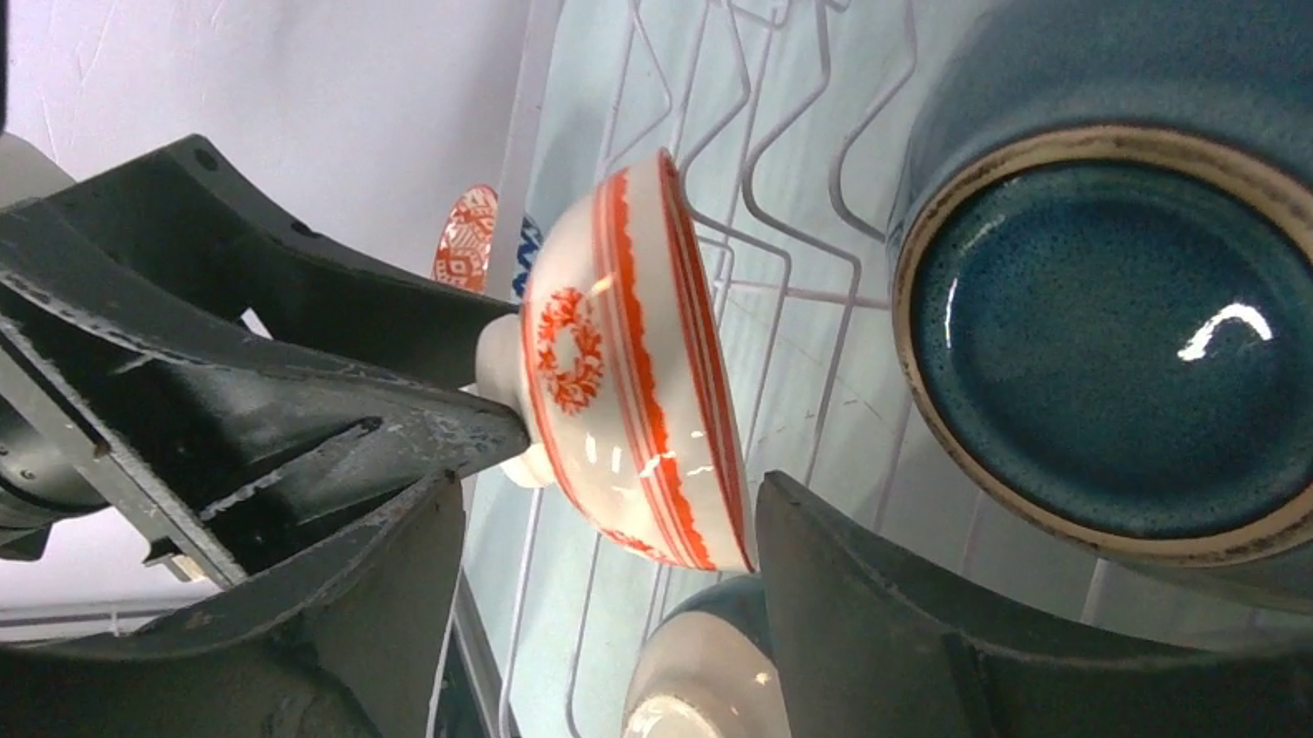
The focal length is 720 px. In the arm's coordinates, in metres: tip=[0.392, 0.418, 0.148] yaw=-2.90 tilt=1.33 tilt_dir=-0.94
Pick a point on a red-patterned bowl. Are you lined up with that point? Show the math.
Red-patterned bowl: at (602, 364)
Going straight down, the gripper lands at: (645, 481)
Gap right in the picture ≈ 0.003 m
Gap up in the picture ≈ 0.024 m
Picture right, in the arm's axes = (cos(yaw), sin(yaw)) = (cos(-2.90), sin(-2.90)) = (-0.971, -0.239)
Picture up, in the arm's axes = (-sin(yaw), cos(yaw)) = (0.239, -0.971)
Move = gap right × picture right + gap up × picture up = 0.003 × (-0.971, -0.239) + 0.024 × (0.239, -0.971) = (0.003, -0.024) m
Target = tip + move = (0.392, 0.418) + (0.003, -0.024) = (0.395, 0.394) m
Distance to move = √(0.003² + (-0.024)²) = 0.024 m
Lined up (within 0.02 m)? 0.024 ≥ 0.02, so no
